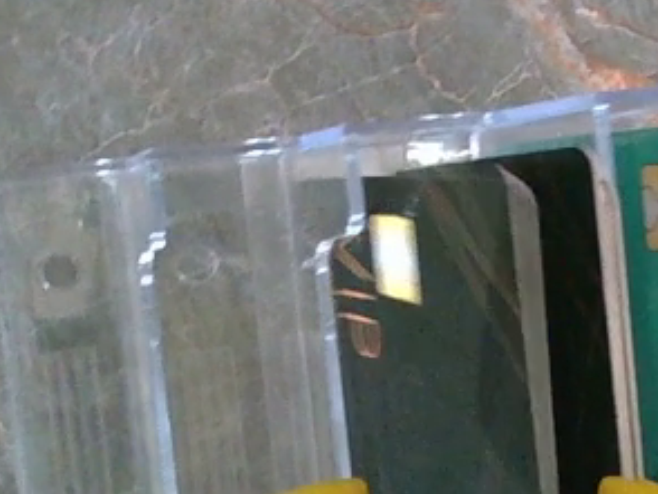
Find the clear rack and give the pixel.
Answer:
[144,336]

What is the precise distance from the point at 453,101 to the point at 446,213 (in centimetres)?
9.9

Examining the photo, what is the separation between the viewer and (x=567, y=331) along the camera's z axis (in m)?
0.096

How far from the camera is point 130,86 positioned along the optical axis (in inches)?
7.11

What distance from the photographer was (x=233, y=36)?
7.22 inches

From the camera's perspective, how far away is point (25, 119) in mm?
178

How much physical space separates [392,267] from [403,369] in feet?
0.043

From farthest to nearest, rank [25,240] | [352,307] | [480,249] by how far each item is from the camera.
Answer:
[25,240] → [352,307] → [480,249]

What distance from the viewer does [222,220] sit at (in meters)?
0.184

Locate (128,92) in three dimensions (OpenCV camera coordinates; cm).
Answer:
(-3.9, -3.1, 18.1)

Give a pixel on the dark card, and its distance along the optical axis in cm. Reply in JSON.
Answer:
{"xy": [457, 425], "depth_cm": 10.2}

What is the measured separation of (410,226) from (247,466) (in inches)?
3.86

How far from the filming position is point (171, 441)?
0.606 feet

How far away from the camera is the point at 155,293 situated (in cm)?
18.2

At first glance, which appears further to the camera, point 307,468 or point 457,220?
point 307,468

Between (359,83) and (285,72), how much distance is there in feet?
0.051

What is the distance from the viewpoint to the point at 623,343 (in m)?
0.095

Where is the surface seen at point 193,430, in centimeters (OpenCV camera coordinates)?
(-2.6, 3.6, 18.5)

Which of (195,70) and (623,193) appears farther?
(195,70)
